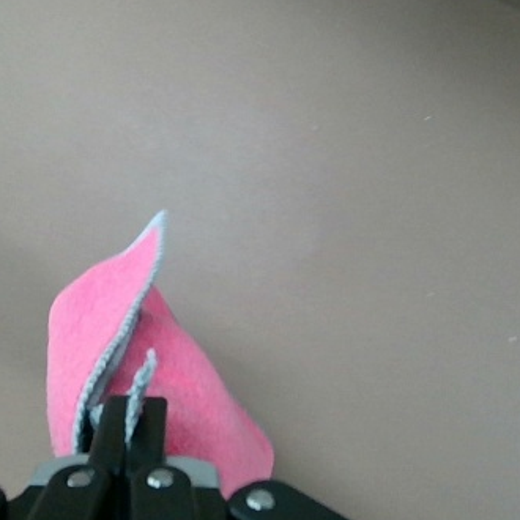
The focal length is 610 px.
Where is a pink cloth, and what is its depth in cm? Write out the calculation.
Pixel: (109, 315)
Endpoints: (49, 422), (200, 352)
Apparent size = sqrt((200 - 49)^2 + (422 - 352)^2) = 166 px
Real size: about 5.0 cm
Depth = focal length * real size / apparent size = 610 * 5.0 / 166 = 18.4 cm
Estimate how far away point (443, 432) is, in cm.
45.6
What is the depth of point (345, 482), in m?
0.459
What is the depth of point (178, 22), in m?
0.527
